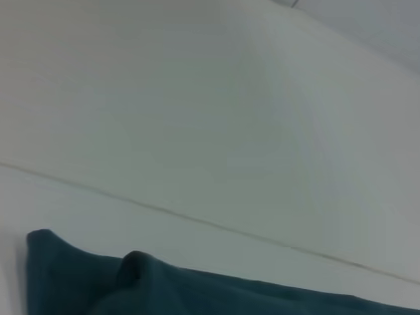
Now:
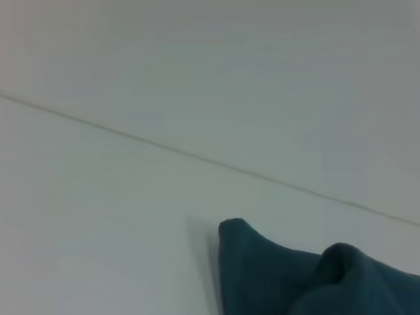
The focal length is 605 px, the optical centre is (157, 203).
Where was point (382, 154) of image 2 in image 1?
[190, 160]
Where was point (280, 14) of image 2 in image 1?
[103, 22]
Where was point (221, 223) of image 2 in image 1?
[29, 234]
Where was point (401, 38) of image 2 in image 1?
[216, 49]
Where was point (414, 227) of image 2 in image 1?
[213, 228]
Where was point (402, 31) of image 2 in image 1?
[217, 42]
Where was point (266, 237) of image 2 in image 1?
[74, 244]
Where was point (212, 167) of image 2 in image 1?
[25, 177]
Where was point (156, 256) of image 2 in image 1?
out of view
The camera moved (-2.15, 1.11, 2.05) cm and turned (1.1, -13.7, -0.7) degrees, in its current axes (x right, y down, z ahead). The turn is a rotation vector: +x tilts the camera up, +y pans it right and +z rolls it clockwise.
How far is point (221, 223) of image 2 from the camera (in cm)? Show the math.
In image 1: (29, 234)
Lens distortion: small
With the camera's turn undone = (29, 234) rotated by (-1.1, 13.7, 0.7) degrees = (175, 244)
Shift in x = 175 - 221 = -46 px
Pixels from centre = 175 - 157 = 18 px
Depth = (focal length · move right - pixels from centre · move ahead) / shift = (605 · (-2.15) - 18 · 2.05) / (-46) = (-1300.75 - 36.9) / (-46) = -1337.65 / (-46) = 29.1 cm
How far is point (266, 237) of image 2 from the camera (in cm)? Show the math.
In image 1: (74, 244)
Lens distortion: small
With the camera's turn undone = (74, 244) rotated by (-1.1, 13.7, 0.7) degrees = (219, 255)
Shift in x = 219 - 266 = -47 px
Pixels from centre = 219 - 157 = 62 px
Depth = (focal length · move right - pixels from centre · move ahead) / shift = (605 · (-2.15) - 62 · 2.05) / (-47) = (-1300.75 - 127.1) / (-47) = -1427.85 / (-47) = 30.4 cm
